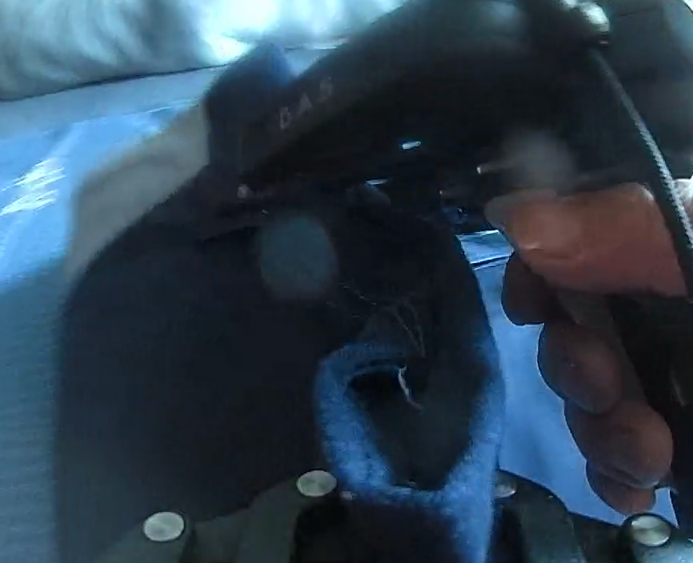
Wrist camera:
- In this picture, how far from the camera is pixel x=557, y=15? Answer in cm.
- ~6 centimetres
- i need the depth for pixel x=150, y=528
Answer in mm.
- ~72 millimetres
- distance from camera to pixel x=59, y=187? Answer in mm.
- ~474 millimetres
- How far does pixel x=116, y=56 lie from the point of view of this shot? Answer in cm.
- ~85 centimetres
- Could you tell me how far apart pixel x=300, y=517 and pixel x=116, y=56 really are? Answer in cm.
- ~103 centimetres
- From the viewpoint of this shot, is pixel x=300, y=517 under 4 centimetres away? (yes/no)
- no
